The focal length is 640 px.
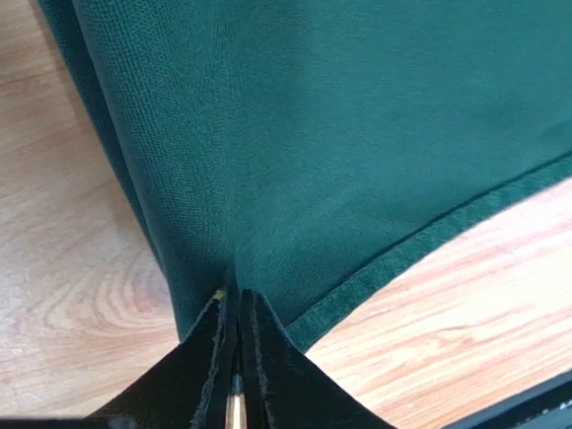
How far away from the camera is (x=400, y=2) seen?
139 millimetres

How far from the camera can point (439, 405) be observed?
11.63 inches

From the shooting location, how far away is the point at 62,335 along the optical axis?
0.156m

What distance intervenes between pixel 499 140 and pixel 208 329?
0.110m

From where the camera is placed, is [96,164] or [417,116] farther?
[417,116]

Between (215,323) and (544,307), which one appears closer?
(215,323)

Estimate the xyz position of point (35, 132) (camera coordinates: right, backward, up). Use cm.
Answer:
(-4.8, -11.8, 1.5)

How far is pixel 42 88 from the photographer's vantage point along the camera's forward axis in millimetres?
113

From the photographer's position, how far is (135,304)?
0.160m

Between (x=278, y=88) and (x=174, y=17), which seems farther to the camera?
(x=278, y=88)

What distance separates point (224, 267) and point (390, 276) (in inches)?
2.42

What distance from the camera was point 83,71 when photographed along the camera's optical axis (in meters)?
0.114

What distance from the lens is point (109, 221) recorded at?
5.49 inches

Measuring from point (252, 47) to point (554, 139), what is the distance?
0.111m

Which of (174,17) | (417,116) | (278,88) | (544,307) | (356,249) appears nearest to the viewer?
(174,17)

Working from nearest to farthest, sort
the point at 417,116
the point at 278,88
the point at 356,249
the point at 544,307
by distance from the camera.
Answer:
the point at 278,88
the point at 417,116
the point at 356,249
the point at 544,307

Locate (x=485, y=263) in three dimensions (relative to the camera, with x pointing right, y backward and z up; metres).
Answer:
(0.069, -0.228, -0.017)

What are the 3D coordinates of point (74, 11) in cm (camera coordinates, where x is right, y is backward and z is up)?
(-3.6, -10.6, 3.4)

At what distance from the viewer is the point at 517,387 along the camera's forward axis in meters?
0.326

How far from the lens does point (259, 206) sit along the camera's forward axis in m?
0.157

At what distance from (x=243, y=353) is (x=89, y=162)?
0.172 ft

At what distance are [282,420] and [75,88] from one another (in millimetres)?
73

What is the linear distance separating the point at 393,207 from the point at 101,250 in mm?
83
